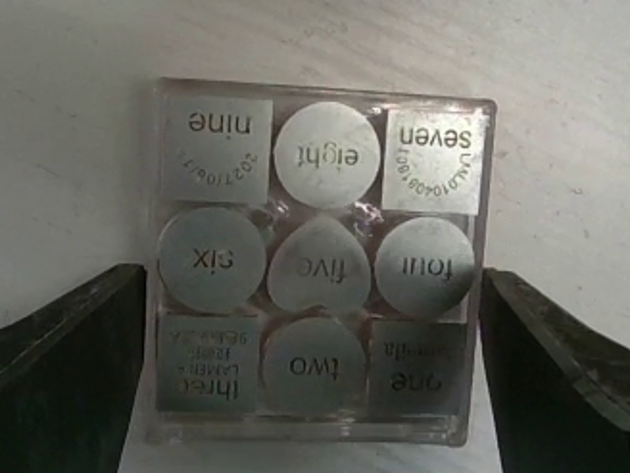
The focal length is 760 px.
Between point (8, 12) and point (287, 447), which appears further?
point (287, 447)

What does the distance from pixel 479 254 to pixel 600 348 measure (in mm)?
55

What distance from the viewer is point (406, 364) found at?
0.153m

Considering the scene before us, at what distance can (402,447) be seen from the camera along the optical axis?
0.160 m

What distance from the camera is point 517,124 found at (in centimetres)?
14.9

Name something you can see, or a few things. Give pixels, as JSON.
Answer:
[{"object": "clear square palette", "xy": [314, 260]}]

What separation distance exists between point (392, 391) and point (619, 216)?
0.059 m

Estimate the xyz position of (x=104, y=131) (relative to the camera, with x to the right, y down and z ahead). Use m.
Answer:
(-0.039, -0.020, 0.142)

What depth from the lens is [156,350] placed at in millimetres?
149

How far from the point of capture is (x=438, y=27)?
0.474 ft

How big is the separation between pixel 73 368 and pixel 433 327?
7.1 centimetres

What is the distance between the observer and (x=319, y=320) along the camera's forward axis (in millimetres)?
150

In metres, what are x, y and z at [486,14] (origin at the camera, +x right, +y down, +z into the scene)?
(0.034, -0.043, 0.145)

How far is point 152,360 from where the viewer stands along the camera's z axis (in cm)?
15.0

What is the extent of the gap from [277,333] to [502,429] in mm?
46

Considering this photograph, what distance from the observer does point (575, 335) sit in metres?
0.104
